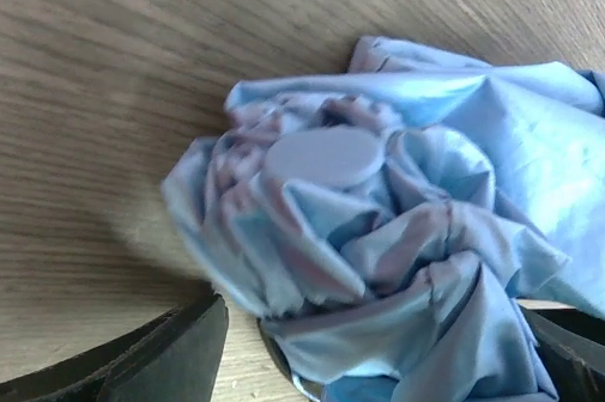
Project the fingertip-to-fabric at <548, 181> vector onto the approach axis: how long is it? roughly 0.020 meters
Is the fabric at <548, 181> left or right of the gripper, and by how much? right by 0.057 meters
